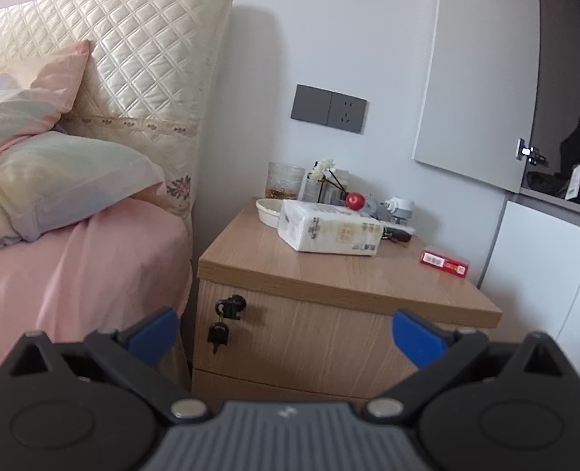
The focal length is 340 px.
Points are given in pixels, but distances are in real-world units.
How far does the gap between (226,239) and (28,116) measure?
0.404 meters

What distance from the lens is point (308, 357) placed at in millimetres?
406

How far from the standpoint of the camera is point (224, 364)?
414 mm

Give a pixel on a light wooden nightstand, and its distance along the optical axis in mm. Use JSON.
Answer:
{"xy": [338, 275], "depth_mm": 405}

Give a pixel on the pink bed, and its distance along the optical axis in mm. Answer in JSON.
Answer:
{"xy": [45, 284], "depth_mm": 265}

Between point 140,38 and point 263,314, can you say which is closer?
point 263,314

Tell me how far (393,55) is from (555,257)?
2.021ft

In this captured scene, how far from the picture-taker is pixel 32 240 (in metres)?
0.331

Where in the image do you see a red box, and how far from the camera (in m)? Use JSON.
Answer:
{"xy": [444, 262], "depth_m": 0.506}

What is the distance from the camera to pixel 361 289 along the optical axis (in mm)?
374

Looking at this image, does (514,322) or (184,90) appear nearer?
(184,90)

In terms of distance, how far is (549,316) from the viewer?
56.4cm

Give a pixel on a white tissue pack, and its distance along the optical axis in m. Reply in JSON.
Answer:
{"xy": [331, 228], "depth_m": 0.457}

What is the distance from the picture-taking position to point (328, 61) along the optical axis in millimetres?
712

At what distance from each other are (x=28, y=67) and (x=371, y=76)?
2.650 ft

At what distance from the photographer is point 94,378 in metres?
0.076

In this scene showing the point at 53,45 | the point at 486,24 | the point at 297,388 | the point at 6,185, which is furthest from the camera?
the point at 486,24

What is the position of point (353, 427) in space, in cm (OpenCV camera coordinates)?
(1.1, 3.3, 5.0)

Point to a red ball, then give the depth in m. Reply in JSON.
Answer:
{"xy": [354, 201], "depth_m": 0.521}

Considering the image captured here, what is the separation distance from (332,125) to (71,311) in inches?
26.33

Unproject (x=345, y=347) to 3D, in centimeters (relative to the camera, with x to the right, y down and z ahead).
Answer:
(7.0, 14.1, 40.0)

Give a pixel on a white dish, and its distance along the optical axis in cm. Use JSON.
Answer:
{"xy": [270, 210], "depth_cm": 54.4}

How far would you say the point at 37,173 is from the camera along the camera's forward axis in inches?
12.79
